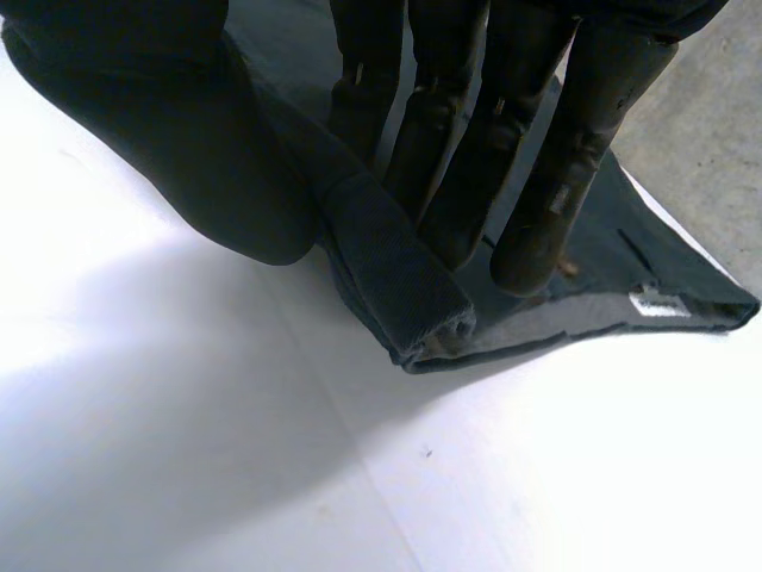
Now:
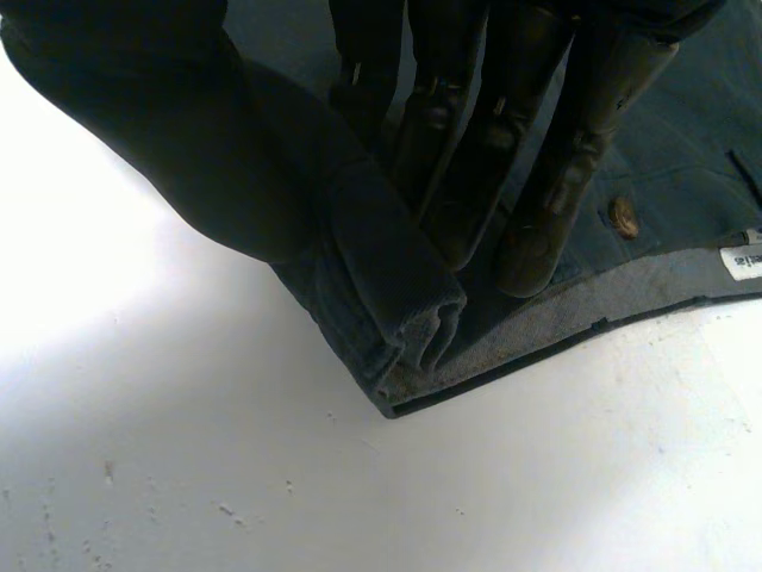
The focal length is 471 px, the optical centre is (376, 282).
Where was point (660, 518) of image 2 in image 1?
out of view
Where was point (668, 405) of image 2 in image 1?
out of view
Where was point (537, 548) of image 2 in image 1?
out of view
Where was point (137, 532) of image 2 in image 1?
out of view
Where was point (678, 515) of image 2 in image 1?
out of view
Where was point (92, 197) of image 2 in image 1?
out of view
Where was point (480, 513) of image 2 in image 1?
out of view
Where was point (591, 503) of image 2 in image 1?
out of view
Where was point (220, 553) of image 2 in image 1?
out of view
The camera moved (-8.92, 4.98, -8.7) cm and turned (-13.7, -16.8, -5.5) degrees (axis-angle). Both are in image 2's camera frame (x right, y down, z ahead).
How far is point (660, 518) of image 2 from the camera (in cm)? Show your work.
Match in image 1: out of view, so can't triangulate
Estimated depth: about 16.4 cm
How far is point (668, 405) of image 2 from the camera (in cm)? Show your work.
Match in image 1: out of view, so can't triangulate
Estimated depth: about 18.4 cm
